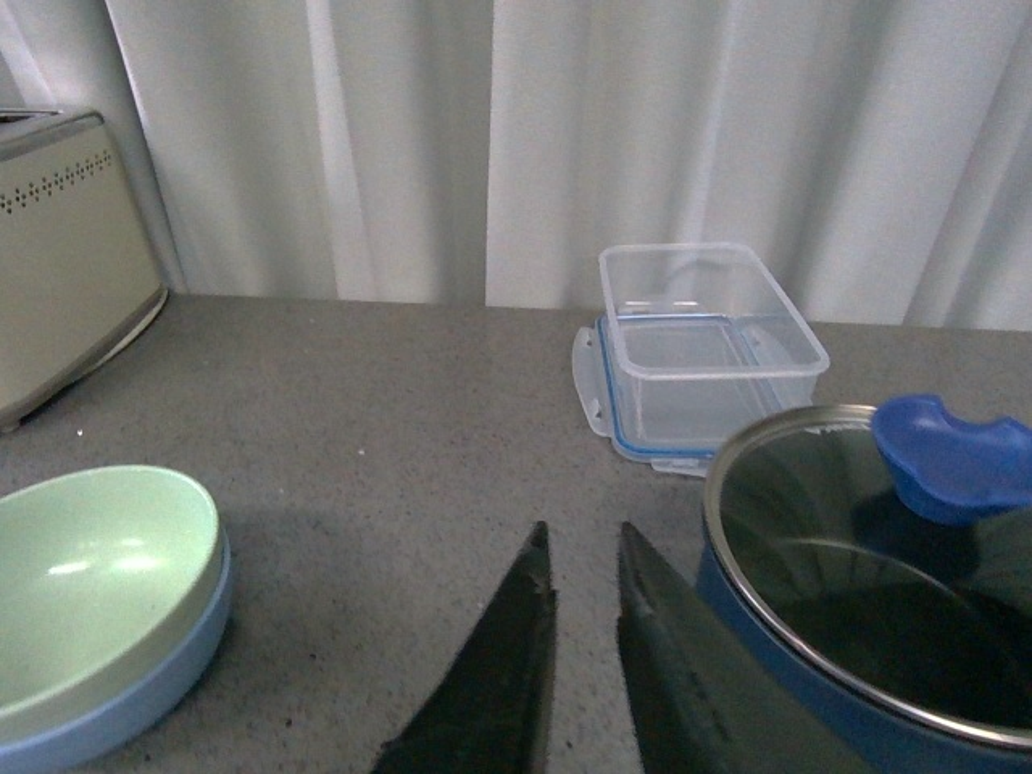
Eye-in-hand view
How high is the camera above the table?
About 10.7 inches
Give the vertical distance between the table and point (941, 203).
About 4.5 inches
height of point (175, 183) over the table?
About 4.8 inches
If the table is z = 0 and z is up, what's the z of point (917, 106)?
About 7.5 inches
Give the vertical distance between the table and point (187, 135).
About 6.4 inches
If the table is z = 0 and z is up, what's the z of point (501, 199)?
About 4.3 inches
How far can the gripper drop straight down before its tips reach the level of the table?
About 7.8 inches
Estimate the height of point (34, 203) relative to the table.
About 5.5 inches
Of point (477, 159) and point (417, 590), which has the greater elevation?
Point (477, 159)
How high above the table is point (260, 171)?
About 5.0 inches
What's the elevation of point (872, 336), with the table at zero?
About 0.0 inches
